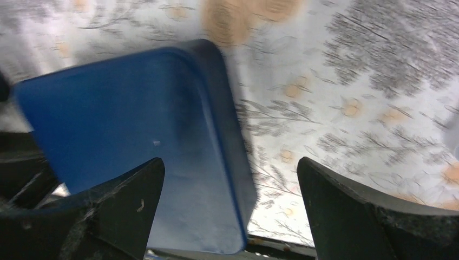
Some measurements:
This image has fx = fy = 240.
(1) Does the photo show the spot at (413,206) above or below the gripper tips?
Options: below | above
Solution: below
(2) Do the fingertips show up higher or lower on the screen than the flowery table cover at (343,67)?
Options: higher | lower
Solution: lower
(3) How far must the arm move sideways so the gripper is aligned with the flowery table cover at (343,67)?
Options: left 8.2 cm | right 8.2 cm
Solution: right 8.2 cm
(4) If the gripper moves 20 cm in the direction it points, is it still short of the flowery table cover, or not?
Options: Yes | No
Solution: No
